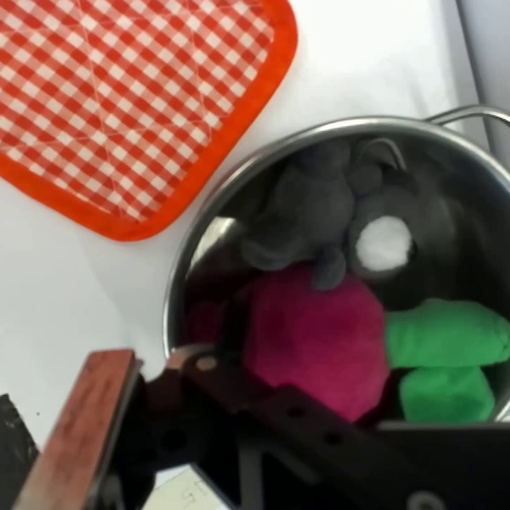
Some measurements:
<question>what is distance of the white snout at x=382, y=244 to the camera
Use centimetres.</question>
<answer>~17.9 centimetres</answer>
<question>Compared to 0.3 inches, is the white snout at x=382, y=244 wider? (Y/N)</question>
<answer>Y</answer>
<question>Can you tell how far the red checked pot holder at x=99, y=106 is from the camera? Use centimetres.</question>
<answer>~18.2 centimetres</answer>
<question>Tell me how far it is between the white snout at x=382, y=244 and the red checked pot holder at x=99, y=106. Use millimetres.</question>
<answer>~110 millimetres</answer>
